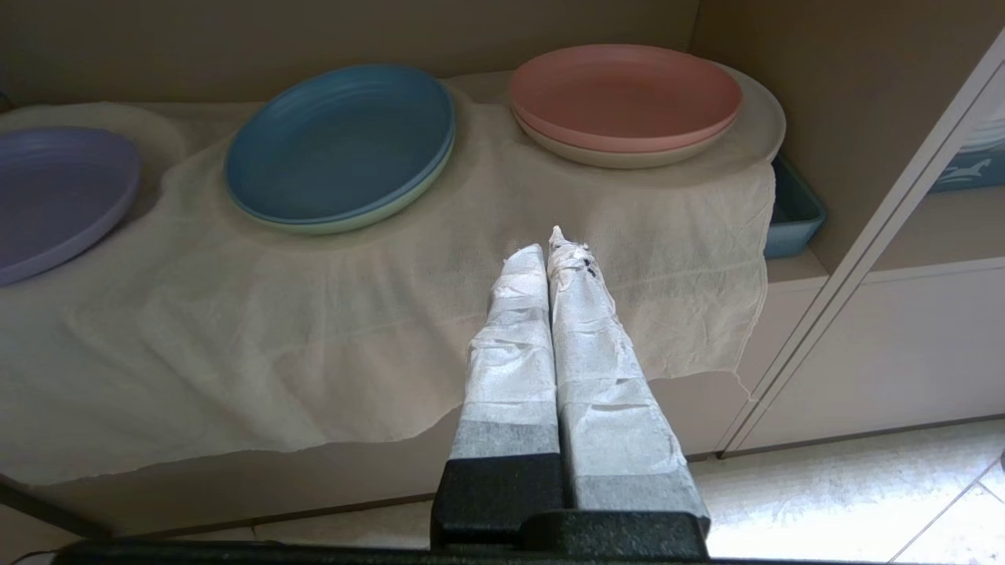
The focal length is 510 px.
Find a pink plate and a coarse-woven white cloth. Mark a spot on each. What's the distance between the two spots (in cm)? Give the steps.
Pink plate: at (619, 99), depth ≈ 45.3 cm
Coarse-woven white cloth: at (224, 336), depth ≈ 36.8 cm
Gap across the image ≈ 36.8 cm
Depth gap = 45.3 - 36.8 = 8.5 cm
Straight-line distance = sqrt(gap across the image^2 + depth gap^2) = sqrt(36.8^2 + 8.5^2) = 37.8 cm
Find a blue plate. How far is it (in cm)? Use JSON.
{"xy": [343, 143], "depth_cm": 43.2}
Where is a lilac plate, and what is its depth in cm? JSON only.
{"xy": [67, 165], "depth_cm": 43.2}
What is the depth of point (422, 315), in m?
0.371
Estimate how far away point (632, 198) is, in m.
0.367
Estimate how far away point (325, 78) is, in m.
0.459
